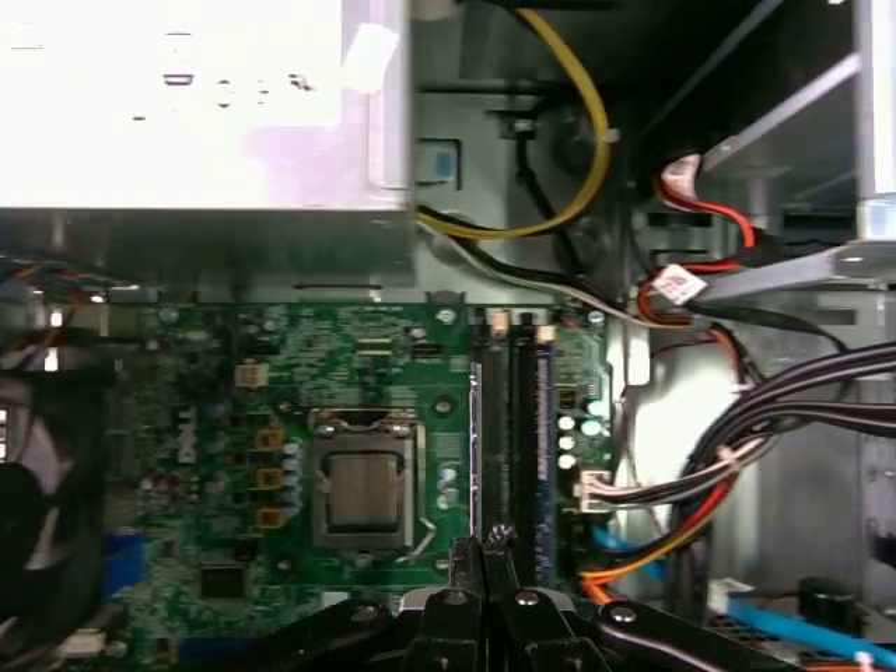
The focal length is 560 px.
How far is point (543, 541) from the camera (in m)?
0.249
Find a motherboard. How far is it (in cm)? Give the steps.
Location: (310, 447)
Opposite edges: (134, 487), (609, 465)
Apparent span = sqrt((609 - 134)**2 + (487 - 465)**2) = 476 px
True span ~ 22.5 cm
Depth = focal length * true span / apparent span = 560 * 22.5 / 476 = 26.5 cm
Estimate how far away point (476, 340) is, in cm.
26.2
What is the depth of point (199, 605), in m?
0.260
